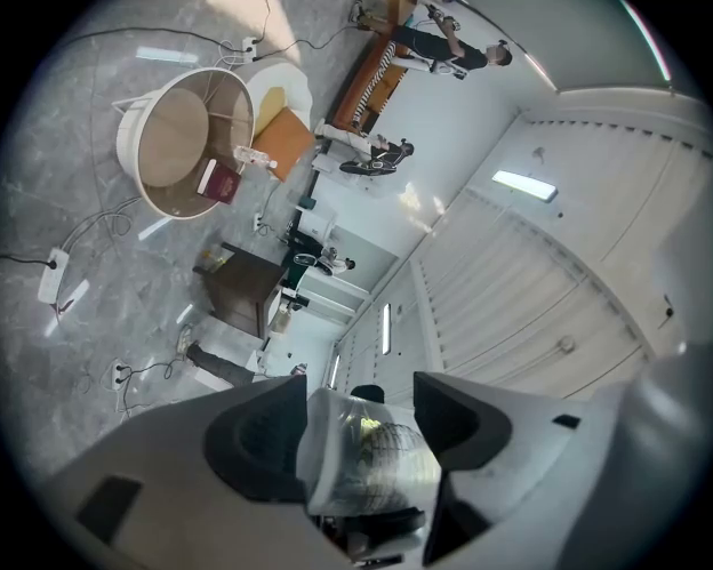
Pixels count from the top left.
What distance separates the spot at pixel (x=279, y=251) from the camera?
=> About 134.6 in.
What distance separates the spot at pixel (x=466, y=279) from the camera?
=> About 90.9 in.
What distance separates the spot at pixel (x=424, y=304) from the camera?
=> About 110.5 in.
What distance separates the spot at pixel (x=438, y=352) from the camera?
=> About 84.6 in.
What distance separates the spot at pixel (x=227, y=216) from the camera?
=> About 55.6 in.
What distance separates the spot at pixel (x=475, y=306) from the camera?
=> About 77.2 in.
